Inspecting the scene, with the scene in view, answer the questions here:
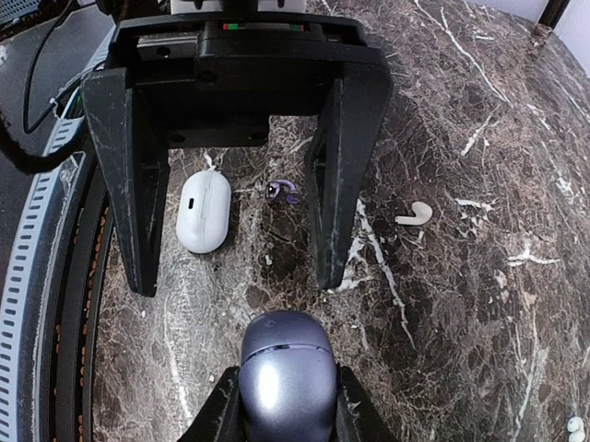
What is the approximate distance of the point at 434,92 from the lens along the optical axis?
30.4 cm

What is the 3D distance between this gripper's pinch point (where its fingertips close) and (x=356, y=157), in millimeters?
77

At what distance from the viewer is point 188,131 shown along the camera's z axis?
0.135 metres

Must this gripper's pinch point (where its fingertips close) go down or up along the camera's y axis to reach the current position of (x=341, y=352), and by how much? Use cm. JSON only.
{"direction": "down", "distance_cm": 3.9}

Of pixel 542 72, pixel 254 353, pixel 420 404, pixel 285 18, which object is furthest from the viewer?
pixel 542 72

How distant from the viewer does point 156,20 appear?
0.308 ft

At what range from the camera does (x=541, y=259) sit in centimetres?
22.4

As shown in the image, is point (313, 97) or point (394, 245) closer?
point (313, 97)

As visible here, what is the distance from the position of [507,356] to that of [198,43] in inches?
11.21

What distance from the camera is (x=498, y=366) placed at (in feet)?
0.627

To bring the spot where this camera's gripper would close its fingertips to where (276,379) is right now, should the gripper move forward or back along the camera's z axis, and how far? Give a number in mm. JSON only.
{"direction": "back", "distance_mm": 24}

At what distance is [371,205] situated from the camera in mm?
249

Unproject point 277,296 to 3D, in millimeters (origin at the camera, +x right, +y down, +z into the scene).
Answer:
(-7, 53, 222)

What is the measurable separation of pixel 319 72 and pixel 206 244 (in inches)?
6.02

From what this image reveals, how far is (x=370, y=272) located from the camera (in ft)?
0.745

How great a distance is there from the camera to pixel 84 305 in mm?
221

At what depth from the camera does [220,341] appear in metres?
0.209

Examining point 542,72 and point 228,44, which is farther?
point 542,72

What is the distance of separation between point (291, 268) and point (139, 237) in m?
0.149

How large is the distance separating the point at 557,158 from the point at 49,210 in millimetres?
554

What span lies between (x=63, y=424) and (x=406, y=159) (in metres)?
0.376

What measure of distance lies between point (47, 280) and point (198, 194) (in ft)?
0.536

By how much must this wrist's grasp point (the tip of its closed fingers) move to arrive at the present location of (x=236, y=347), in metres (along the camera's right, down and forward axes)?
(-0.035, 0.036, 0.114)

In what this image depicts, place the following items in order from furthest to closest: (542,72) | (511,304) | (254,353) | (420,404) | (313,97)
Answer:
1. (542,72)
2. (511,304)
3. (420,404)
4. (313,97)
5. (254,353)

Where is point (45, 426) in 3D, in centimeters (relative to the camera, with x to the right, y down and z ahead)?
(-20.2, 17.2, 17.2)

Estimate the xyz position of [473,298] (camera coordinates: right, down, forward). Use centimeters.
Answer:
(14.8, 6.1, 21.5)
